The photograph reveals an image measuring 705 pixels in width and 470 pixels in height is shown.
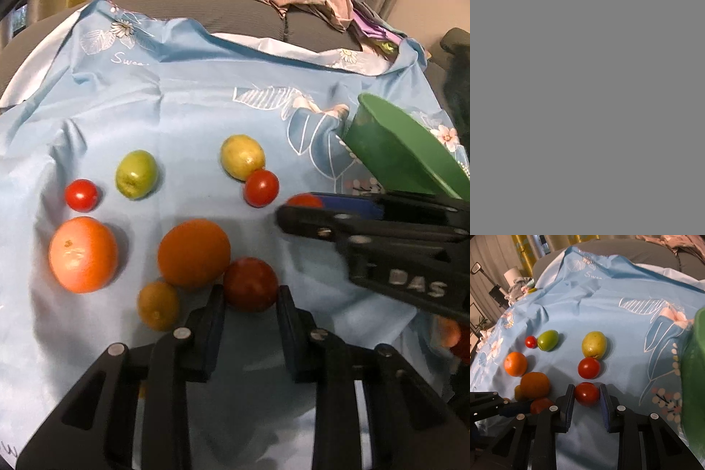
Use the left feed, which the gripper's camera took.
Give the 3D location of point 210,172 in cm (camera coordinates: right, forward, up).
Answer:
(-2.2, 18.6, 5.4)

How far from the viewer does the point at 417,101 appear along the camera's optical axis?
43.9 centimetres

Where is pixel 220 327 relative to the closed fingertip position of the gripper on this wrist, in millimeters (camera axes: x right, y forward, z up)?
(-18, -34, -7)

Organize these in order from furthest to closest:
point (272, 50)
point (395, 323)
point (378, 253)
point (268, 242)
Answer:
point (272, 50), point (268, 242), point (395, 323), point (378, 253)

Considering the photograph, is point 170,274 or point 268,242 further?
point 268,242

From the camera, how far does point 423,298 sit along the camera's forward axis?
49 millimetres

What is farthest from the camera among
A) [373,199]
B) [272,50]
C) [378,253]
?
[272,50]

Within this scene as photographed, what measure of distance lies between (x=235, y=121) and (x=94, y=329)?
0.776ft

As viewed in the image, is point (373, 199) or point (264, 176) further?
point (264, 176)

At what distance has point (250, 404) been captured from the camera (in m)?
0.093

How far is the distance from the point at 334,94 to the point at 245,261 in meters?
0.399

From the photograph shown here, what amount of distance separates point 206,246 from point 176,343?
5.2 cm

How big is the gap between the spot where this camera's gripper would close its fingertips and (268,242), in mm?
43

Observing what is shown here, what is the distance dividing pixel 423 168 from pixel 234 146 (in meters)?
0.161

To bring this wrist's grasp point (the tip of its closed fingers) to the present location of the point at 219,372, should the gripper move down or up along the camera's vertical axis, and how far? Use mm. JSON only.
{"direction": "down", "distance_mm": 39}

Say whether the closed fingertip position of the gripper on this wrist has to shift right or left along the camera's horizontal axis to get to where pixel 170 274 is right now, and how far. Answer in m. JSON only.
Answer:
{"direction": "left", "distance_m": 0.044}

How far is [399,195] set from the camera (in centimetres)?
12.5

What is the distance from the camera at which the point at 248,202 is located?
6.62 inches

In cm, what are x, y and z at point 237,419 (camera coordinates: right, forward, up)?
(-0.1, 8.8, -9.8)

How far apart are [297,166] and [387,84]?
623mm

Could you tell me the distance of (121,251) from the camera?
137mm

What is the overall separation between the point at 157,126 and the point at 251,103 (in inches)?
4.43

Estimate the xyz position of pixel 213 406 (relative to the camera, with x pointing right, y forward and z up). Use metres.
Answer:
(-0.014, 0.092, -0.091)

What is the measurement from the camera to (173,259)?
0.349 ft

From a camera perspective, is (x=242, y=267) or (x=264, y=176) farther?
(x=264, y=176)

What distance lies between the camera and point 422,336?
11.9cm

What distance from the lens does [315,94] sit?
332 millimetres
